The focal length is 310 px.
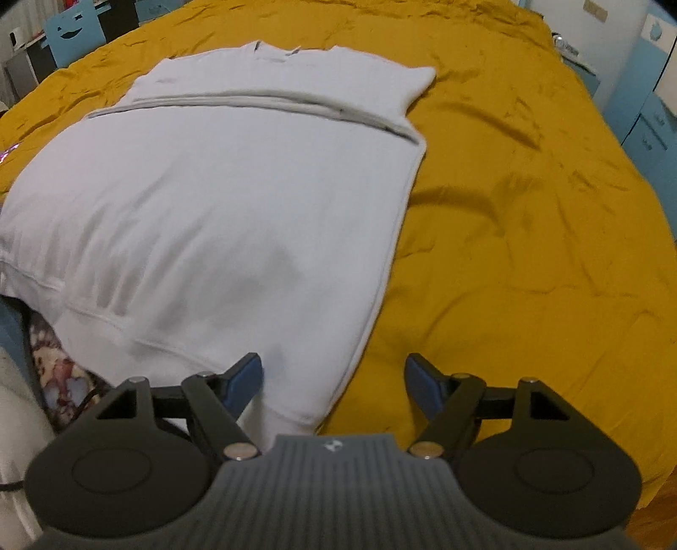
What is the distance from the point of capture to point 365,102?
34.7 cm

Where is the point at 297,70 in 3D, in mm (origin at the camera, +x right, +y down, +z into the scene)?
(-62, -340, 413)

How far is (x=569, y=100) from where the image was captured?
1.616ft

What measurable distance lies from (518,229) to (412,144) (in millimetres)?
132

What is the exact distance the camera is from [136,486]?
41 mm

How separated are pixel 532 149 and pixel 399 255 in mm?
296

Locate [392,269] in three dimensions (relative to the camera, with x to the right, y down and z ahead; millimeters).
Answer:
(36, -11, 204)

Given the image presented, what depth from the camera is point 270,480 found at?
0.05 m

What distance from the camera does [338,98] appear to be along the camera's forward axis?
346 mm

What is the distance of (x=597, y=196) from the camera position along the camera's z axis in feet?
0.95

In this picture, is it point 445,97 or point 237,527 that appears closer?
point 237,527

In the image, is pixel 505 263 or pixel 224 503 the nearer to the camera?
pixel 224 503

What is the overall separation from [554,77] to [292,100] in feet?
2.57

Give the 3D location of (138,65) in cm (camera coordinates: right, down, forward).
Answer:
(-46.1, -51.4, 49.1)

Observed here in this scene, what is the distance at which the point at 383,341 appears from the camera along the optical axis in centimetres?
18.1

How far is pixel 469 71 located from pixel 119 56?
897 mm

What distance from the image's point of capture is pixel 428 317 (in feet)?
0.62

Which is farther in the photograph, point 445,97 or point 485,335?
point 445,97

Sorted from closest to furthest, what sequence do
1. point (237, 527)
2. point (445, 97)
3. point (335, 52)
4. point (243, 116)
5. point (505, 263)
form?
point (237, 527) → point (505, 263) → point (243, 116) → point (445, 97) → point (335, 52)

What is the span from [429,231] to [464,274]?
0.137ft

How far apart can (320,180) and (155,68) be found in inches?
20.37

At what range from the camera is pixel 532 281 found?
0.686ft

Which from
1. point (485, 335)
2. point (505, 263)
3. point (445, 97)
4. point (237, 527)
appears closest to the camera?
point (237, 527)
